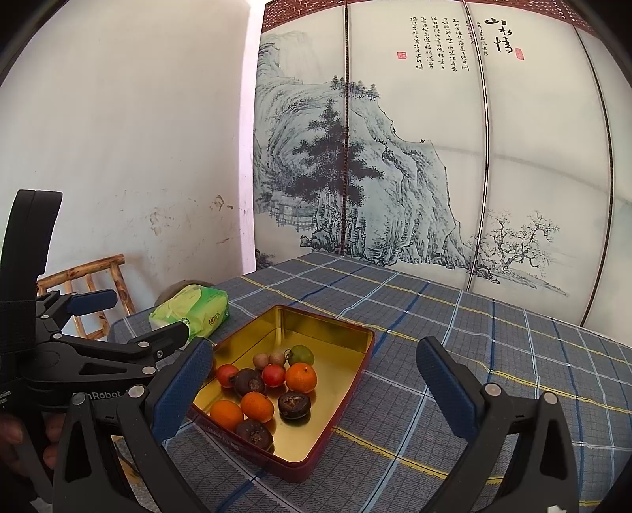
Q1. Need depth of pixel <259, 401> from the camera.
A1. The depth is 22.9 centimeters.

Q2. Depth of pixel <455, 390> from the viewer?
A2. Somewhere near 7.0 centimeters.

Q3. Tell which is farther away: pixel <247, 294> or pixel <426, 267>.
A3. Pixel <426, 267>, I'd say.

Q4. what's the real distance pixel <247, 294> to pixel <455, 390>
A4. Somewhere around 52.1 centimeters.

